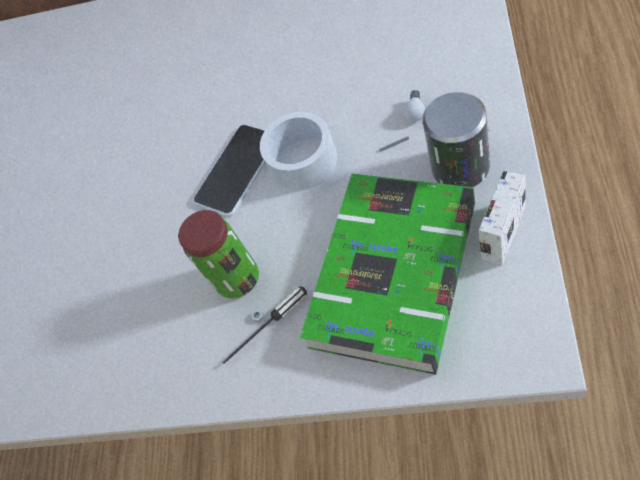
Between the jar at column 218, row 253 and the screwdriver at column 277, row 313, what's the distance? Roughly is fine.
Answer: approx. 11 cm
Between pixel column 553, row 5 and the can at column 457, row 139, what's the distance? Roughly is fine.
Answer: approx. 151 cm
Between pixel column 389, row 2 and pixel column 31, row 4, what's the distance? Roughly is fine.
Answer: approx. 66 cm
Between pixel column 333, row 303 and pixel column 473, row 116, what's the distance? Roughly is fine.
Answer: approx. 27 cm
Between pixel column 378, row 201 and pixel column 239, row 257, what's the distance? Roughly is fine.
Answer: approx. 19 cm
How far is the can at column 457, row 139 from me, looking through this camera? Roughly is fine.
Answer: approx. 83 cm
What's the distance from my viewpoint to pixel column 31, row 4? Roughly is fine.
Answer: approx. 131 cm
By how much does the camera's distance to pixel column 389, row 2 exceed its distance to the jar at column 218, row 253? Roughly is fine.
Answer: approx. 28 cm
